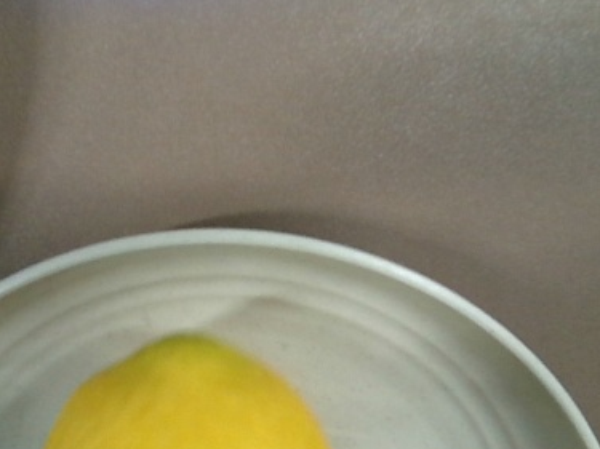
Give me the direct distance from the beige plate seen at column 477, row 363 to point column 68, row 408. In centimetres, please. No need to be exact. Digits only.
11
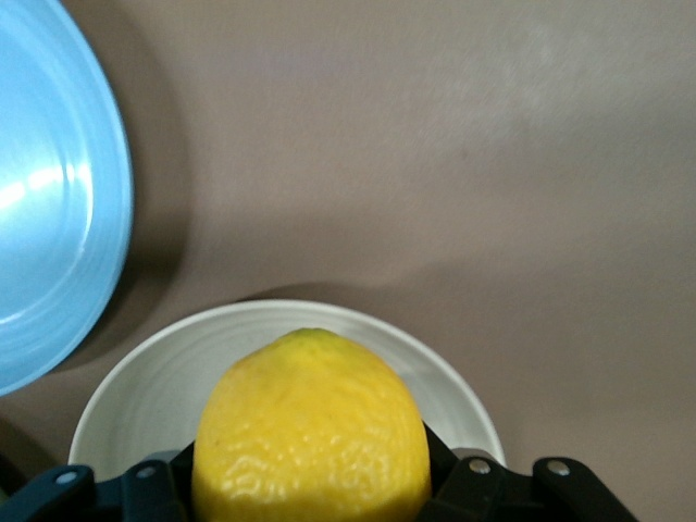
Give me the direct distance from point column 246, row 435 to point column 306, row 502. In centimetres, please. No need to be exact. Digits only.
2
